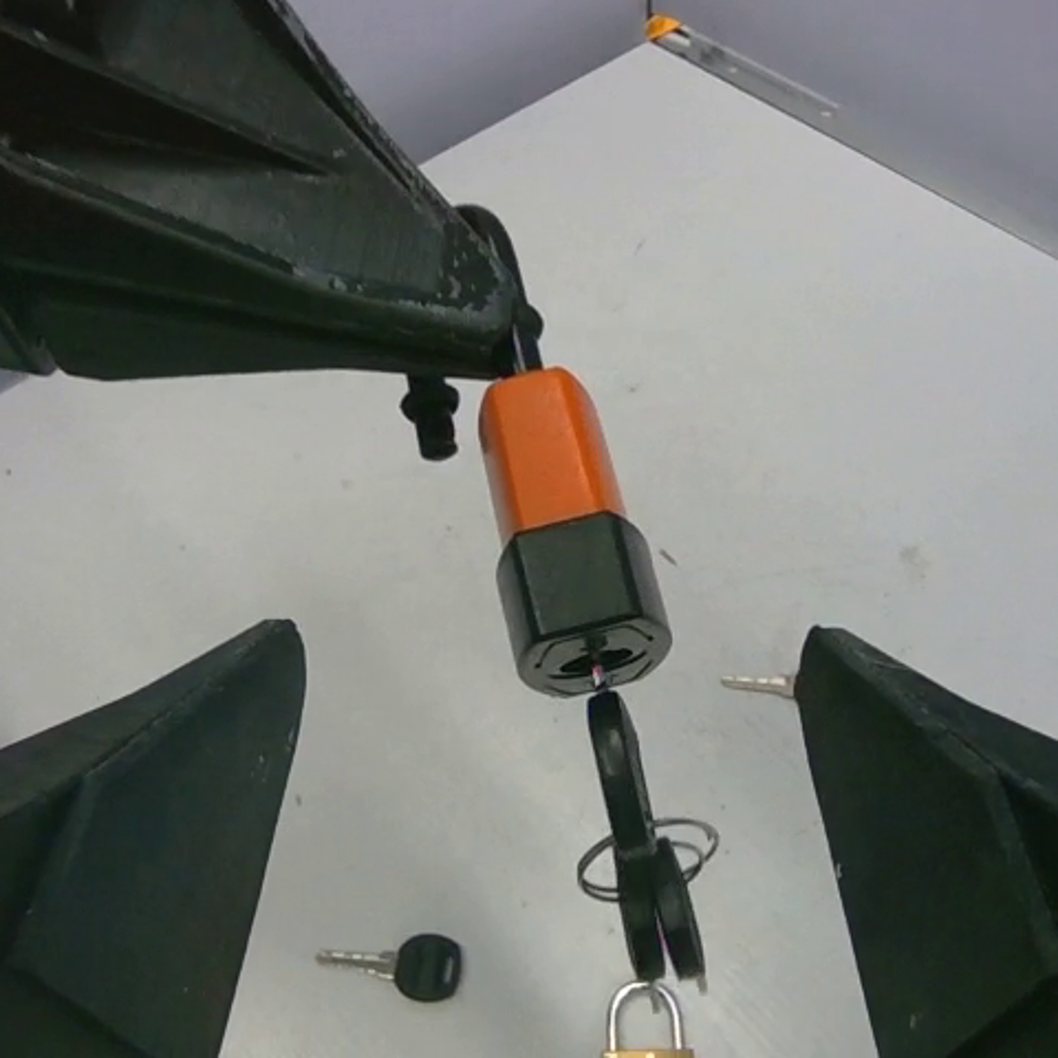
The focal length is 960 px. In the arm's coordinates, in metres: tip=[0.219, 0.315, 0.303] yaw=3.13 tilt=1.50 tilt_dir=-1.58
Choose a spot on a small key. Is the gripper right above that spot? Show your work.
Small key: pixel (422, 968)
Where the gripper would land: (549, 644)
Gap right in the image ≈ -0.081 m
Gap up in the image ≈ 0.011 m, ignoring height (the point only appears below the landing spot because of the viewpoint)
Image right, in the arm's axes = (cos(yaw), sin(yaw)) = (cos(3.13), sin(3.13)) = (-1.000, 0.012)
Image up, in the arm's axes = (-sin(yaw), cos(yaw)) = (-0.012, -1.000)
Move = gap right × image right + gap up × image up = -0.081 × (-1.000, 0.012) + 0.011 × (-0.012, -1.000) = (0.081, -0.012) m
Goal = tip + move = (0.219, 0.315) + (0.081, -0.012) = (0.300, 0.303) m
Length of the move = √(0.081² + (-0.012)²) = 0.082 m
Lined up (within 0.02 m)? 0.082 ≥ 0.02, so no
